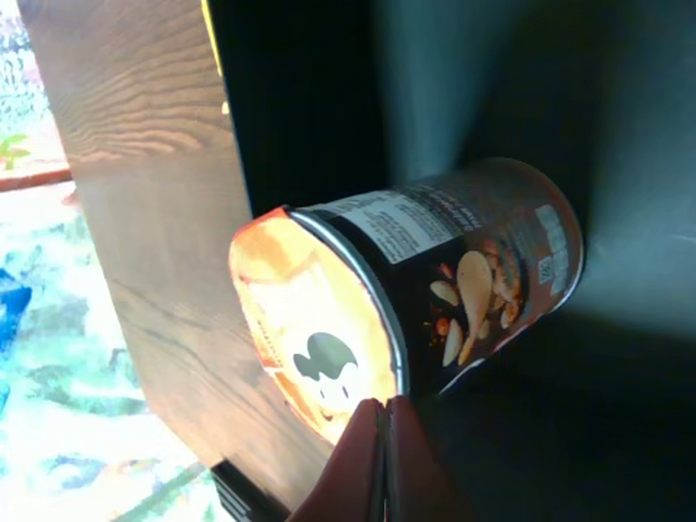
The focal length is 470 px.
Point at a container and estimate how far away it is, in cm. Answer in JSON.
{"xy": [393, 280], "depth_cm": 11.6}
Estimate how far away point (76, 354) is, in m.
1.004
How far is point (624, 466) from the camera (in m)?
0.155
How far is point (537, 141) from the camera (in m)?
0.172
